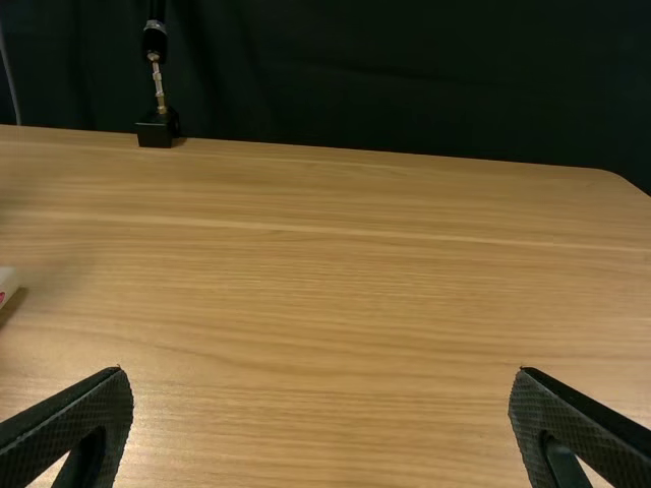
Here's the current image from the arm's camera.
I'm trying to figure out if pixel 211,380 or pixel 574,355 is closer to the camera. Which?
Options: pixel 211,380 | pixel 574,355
pixel 211,380
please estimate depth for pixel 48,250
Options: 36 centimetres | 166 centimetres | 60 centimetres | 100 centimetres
36 centimetres
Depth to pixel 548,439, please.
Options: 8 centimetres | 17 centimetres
8 centimetres
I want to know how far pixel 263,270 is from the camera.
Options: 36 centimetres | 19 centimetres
36 centimetres
